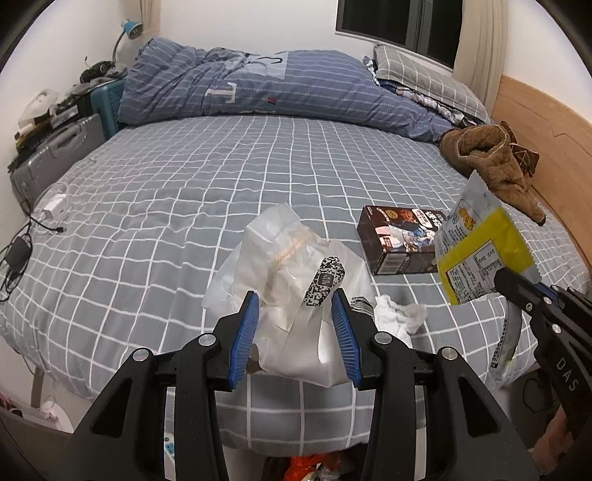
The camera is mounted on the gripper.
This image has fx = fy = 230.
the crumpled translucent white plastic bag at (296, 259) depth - 0.11 m.
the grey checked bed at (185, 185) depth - 0.38 m.
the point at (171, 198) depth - 0.35 m.
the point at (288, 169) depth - 0.46 m.
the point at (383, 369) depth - 0.06 m.
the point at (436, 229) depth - 0.28 m.
